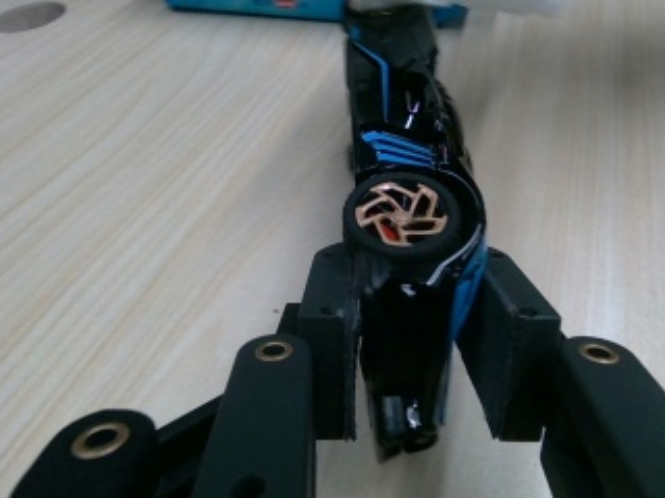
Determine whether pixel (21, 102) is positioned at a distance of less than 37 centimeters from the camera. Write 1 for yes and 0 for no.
1
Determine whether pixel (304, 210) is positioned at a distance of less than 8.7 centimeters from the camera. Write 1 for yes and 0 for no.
0
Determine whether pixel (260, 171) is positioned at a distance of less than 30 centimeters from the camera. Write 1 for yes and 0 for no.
1
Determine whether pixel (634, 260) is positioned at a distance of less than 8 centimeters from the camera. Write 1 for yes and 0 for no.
0
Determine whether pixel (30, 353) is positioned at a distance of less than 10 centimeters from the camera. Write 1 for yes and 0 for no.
0
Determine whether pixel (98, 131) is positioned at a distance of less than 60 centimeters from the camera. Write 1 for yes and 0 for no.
1
